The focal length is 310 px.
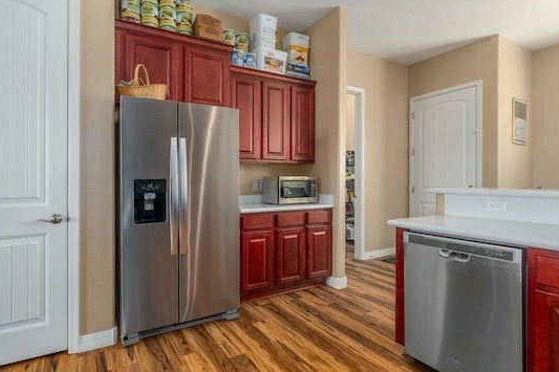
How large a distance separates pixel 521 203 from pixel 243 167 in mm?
2483

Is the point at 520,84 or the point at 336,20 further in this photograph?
the point at 520,84

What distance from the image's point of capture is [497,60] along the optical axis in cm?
403

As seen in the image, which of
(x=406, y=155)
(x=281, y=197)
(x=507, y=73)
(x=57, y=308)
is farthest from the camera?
(x=406, y=155)

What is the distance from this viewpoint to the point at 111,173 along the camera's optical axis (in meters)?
2.19

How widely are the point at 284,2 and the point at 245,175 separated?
6.15ft

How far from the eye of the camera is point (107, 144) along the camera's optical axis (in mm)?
2169

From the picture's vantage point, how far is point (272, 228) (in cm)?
310

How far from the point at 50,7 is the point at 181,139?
1.17 m

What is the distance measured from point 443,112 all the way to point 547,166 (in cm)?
151

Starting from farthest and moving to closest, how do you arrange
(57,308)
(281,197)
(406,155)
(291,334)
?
(406,155), (281,197), (291,334), (57,308)

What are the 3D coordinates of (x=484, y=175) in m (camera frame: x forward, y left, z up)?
(4.14, -2.60, 0.14)

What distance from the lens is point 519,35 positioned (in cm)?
407

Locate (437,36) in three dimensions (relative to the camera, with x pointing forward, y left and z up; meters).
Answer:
(4.07, -2.00, 1.90)

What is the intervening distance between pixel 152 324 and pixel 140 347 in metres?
0.16

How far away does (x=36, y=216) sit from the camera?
193 cm

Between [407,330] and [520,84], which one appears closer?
[407,330]

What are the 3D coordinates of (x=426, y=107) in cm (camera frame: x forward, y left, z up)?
(476, -217, 117)

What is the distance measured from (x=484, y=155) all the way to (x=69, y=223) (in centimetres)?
457

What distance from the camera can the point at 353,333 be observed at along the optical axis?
244cm

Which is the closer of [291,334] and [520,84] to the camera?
[291,334]

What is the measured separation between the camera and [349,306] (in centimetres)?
296

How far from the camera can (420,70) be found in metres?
4.88
